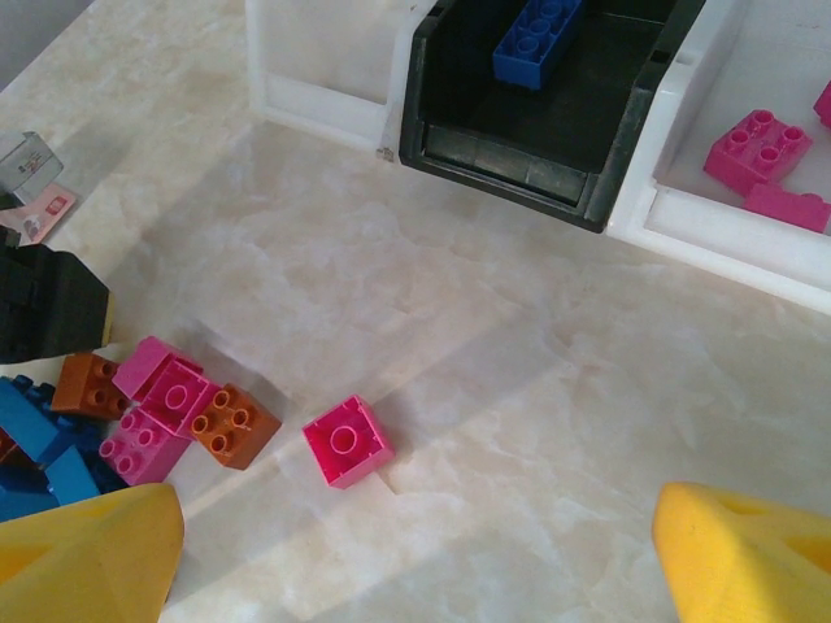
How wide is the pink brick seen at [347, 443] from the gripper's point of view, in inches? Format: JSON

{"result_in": 1.3}

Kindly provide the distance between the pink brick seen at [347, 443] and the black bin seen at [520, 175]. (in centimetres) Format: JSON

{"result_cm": 15.7}

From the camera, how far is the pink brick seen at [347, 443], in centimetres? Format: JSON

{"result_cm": 24.2}

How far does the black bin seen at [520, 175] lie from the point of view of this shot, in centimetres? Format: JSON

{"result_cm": 25.7}

